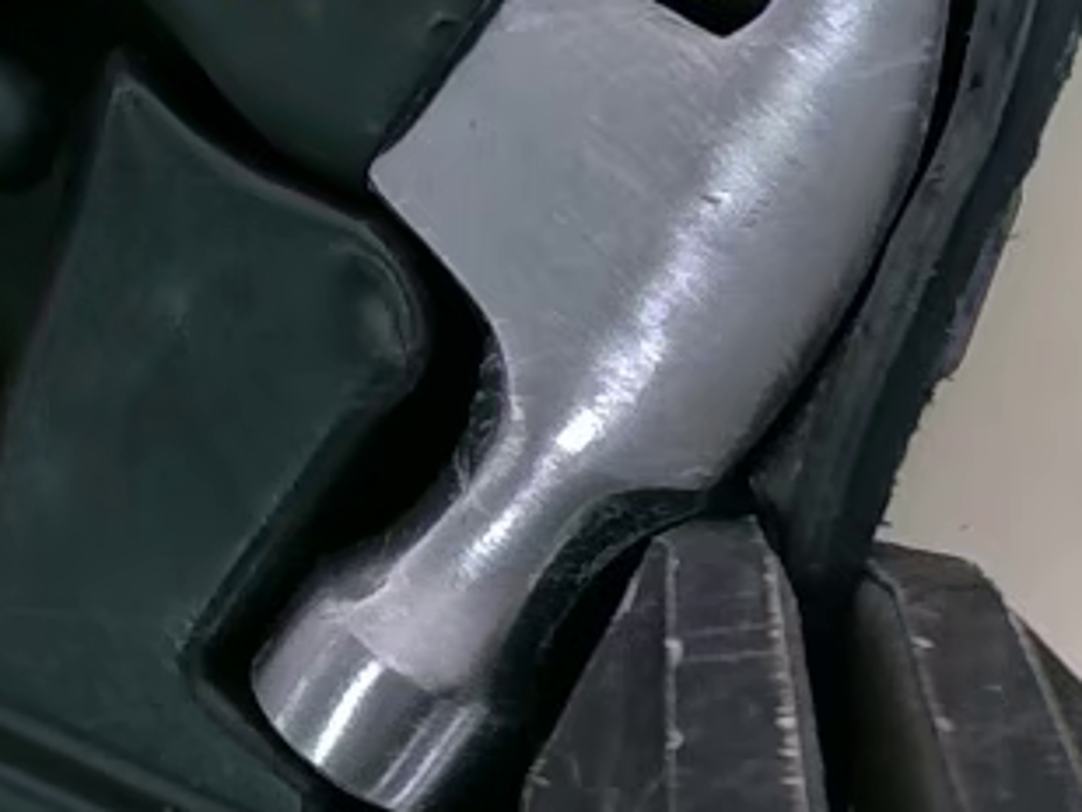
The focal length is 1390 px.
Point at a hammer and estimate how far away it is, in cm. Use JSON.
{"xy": [663, 201], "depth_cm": 10.3}
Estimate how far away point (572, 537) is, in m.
0.110
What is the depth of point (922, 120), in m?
0.103
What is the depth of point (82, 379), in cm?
11.8
